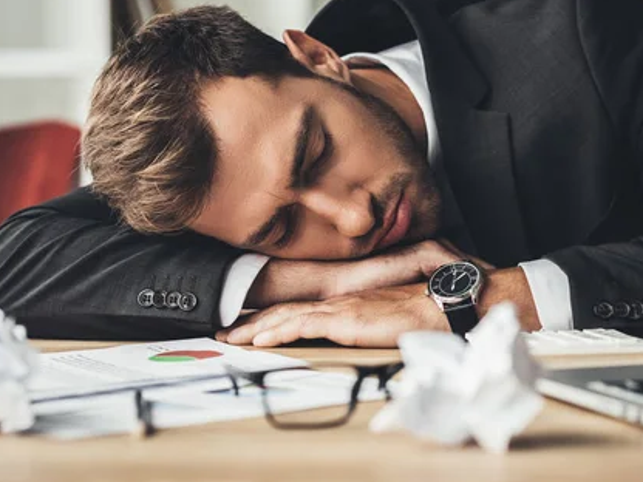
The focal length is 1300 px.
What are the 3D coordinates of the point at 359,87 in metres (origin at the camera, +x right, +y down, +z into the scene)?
(0.06, -0.23, 1.94)

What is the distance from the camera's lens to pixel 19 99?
3348 mm

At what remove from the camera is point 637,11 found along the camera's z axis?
1.96 metres

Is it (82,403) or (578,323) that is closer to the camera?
(82,403)

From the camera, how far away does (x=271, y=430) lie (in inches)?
31.1

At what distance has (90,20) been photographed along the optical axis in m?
3.02

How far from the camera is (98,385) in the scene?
987 millimetres

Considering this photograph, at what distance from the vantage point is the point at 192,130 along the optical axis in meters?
1.65

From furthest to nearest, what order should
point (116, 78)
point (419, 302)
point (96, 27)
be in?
point (96, 27) → point (116, 78) → point (419, 302)

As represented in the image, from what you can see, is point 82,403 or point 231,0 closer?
point 82,403

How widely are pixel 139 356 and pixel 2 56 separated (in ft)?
6.48

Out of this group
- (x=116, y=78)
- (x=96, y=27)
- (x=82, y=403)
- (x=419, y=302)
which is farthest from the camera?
(x=96, y=27)

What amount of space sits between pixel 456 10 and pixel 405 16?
0.52 ft

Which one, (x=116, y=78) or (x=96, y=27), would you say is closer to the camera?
(x=116, y=78)

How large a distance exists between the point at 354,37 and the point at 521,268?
0.82 m

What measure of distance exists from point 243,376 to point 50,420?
5.1 inches

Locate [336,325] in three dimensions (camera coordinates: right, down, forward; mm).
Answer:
(16, 90, 1393)

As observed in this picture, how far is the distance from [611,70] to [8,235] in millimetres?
885

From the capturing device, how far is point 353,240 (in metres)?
1.69

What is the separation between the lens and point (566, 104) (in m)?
1.91

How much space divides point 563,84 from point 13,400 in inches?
50.8

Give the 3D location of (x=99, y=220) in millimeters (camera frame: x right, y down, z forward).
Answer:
(-315, -30, 1854)

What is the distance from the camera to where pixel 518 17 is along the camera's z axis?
2031mm
